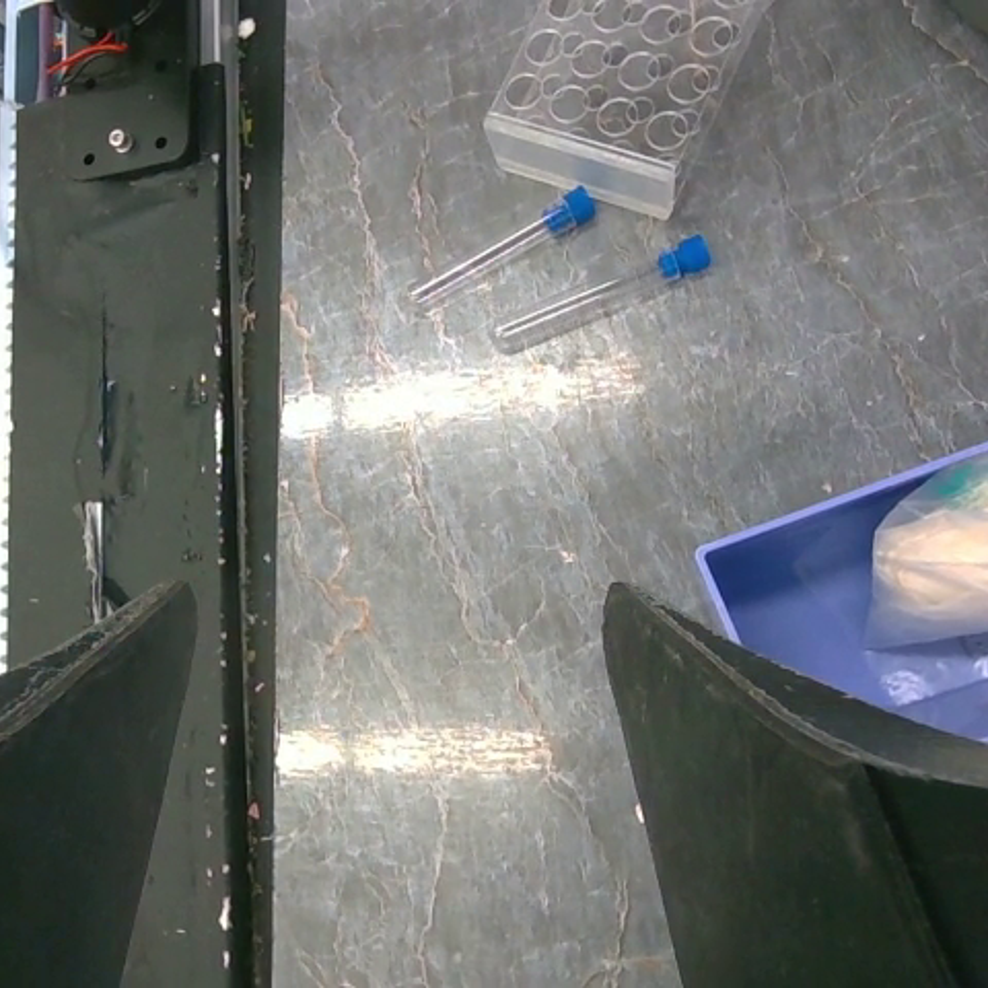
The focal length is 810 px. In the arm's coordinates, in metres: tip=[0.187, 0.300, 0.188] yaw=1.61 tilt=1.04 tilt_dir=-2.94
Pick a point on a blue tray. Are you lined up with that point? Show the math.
Blue tray: at (789, 577)
Going straight down, the gripper lands at: (520, 613)
Gap right in the picture ≈ 0.098 m
Gap up in the picture ≈ 0.011 m
Picture right, in the arm's axes = (cos(yaw), sin(yaw)) = (cos(1.61), sin(1.61)) = (-0.039, 0.999)
Picture up, in the arm's axes = (-sin(yaw), cos(yaw)) = (-0.999, -0.039)
Move = gap right × picture right + gap up × picture up = 0.098 × (-0.039, 0.999) + 0.011 × (-0.999, -0.039) = (-0.015, 0.097) m
Target = tip + move = (0.187, 0.300) + (-0.015, 0.097) = (0.172, 0.397) m
Length of the move = √((-0.015)² + 0.097²) = 0.098 m
Lined up (within 0.02 m)? 0.098 ≥ 0.02, so no
